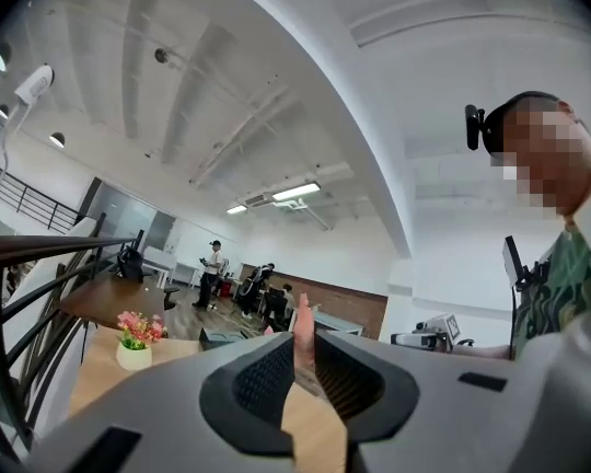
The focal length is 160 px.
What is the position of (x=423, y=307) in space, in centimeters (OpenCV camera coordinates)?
(209.7, 113.4, 215.7)

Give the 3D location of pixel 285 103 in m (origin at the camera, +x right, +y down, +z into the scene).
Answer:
(-0.150, -1.841, 1.963)

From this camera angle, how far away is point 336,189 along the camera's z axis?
3.328m

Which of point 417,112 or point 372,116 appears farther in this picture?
point 417,112

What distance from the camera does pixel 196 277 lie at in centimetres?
508.3

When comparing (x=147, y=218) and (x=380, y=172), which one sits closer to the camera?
(x=380, y=172)

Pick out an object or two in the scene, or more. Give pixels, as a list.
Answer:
- slim pink shrimp (300, 344)

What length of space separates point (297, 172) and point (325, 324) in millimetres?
2979

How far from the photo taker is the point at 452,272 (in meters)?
1.998

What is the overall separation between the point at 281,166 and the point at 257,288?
2.927 m

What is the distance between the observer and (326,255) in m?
3.893

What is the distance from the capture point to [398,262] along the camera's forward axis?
254.6cm

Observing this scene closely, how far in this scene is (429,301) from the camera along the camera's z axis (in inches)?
83.40

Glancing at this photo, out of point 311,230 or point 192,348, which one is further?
point 311,230

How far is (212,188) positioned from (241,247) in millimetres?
2506

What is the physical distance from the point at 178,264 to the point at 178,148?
3.598 meters

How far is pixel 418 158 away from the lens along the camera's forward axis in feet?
6.116

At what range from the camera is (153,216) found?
5553 millimetres
